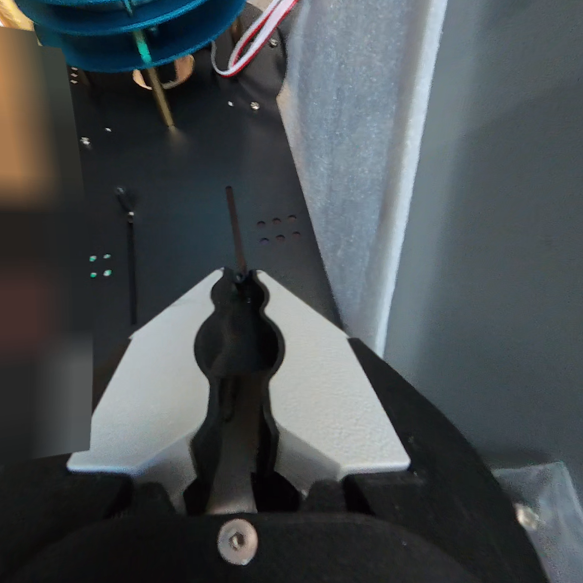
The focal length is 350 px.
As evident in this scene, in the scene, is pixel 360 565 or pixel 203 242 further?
pixel 203 242

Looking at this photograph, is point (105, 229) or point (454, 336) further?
point (105, 229)

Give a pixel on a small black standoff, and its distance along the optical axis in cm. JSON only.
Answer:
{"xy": [240, 277], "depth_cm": 15.8}

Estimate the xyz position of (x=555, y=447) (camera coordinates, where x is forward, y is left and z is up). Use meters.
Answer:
(0.084, -0.056, -0.034)

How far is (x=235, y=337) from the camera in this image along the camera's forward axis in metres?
0.151

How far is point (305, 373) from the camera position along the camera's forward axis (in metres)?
0.085

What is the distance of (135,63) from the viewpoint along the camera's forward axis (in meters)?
0.159

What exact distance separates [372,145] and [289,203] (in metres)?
0.053

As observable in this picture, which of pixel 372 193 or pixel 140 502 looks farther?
pixel 372 193

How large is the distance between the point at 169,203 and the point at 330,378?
5.44 inches

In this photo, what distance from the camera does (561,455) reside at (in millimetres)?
83

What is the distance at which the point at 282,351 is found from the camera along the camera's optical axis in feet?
0.298

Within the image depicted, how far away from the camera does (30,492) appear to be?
5.3cm

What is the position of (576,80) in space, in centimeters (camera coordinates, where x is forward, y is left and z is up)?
(8.4, -5.8, 4.4)

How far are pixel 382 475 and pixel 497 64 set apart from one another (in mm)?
104

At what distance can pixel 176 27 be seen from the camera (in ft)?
0.550

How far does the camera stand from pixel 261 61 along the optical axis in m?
0.222

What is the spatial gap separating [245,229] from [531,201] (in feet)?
0.379
